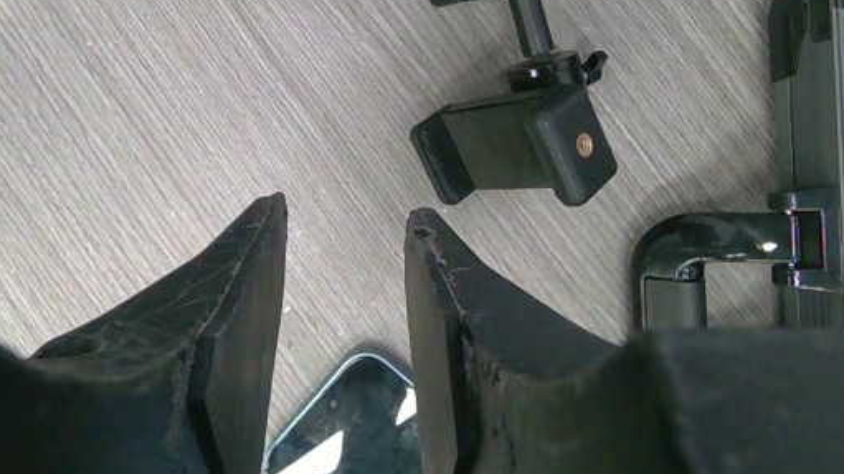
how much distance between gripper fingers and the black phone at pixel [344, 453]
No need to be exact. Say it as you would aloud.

Eighteen centimetres.

